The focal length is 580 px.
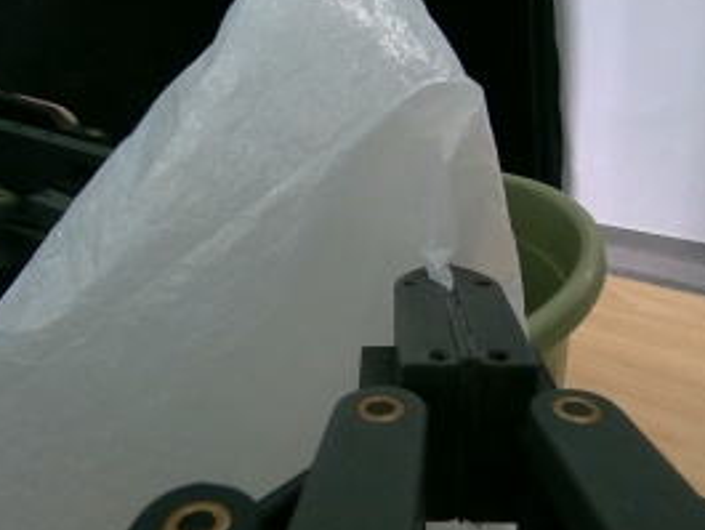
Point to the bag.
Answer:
(230, 310)

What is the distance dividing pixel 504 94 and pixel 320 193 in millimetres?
1502

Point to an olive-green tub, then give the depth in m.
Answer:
(560,249), 0.268 m

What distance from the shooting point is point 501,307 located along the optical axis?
0.310ft

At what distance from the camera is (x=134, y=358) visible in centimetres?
13.0

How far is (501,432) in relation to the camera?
3.07 inches

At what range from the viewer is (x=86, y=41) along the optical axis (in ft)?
3.731

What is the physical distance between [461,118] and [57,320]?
10.0 centimetres

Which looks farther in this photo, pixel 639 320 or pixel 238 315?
pixel 639 320

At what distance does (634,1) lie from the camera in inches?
62.04

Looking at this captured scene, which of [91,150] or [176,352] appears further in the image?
[91,150]

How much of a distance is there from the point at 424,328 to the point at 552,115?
5.898 ft

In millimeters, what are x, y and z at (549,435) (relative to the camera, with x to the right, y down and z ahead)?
(23, 20, 65)

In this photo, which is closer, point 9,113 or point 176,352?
point 176,352

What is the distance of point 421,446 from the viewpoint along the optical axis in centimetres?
6.4

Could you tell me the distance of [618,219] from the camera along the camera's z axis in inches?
72.60

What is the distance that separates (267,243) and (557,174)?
1.874 meters

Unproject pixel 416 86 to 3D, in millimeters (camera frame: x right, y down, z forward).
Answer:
(15, -40, 131)

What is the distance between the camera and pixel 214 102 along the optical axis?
14.4 centimetres
